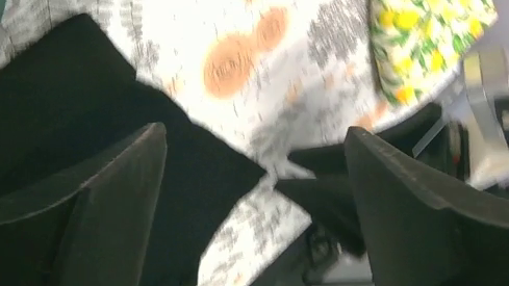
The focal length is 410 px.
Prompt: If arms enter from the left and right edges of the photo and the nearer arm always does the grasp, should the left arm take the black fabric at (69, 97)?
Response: Yes

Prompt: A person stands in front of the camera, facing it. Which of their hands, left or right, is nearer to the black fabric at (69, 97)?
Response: Right

